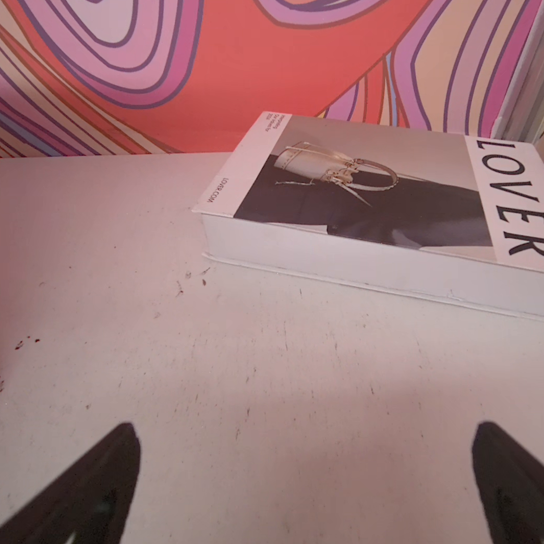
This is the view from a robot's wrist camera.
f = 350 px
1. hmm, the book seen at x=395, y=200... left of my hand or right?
right
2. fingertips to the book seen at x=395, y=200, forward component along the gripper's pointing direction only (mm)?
187 mm
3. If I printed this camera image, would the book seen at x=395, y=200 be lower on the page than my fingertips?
no
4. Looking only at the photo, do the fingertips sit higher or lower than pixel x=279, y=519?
higher
